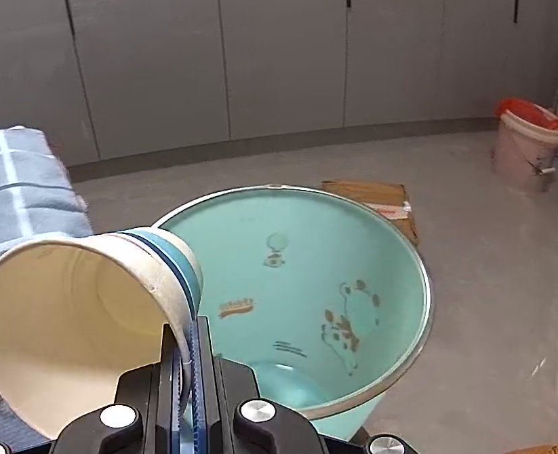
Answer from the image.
**What's the depth to point (394, 268)?
A) 25.0 in B) 6.7 in C) 12.9 in**
C

**the depth at point (70, 138)?
A) 79.5 in B) 45.4 in**
B

**What is the Euclidean distance between point (403, 372) and point (34, 209)?
A) 18.0 in B) 12.8 in C) 25.4 in**
B

**What's the depth of point (324, 26) in this frame?
A) 87.7 in B) 163.2 in C) 47.1 in**
C

**Along the viewing direction, how far away is point (408, 273)?
A) 17.9 in B) 12.0 in C) 26.5 in**
B

**Of the two, point (53, 198) and point (403, 372), which one is farther back?
A) point (403, 372) B) point (53, 198)**
B

**Depth estimate for point (34, 209), please.
A) 9.0 in B) 13.0 in**
B

**If you stretched a string from point (394, 268) straight to point (408, 273), how long would it be?
A) 1.6 in B) 0.9 in C) 0.5 in**
B

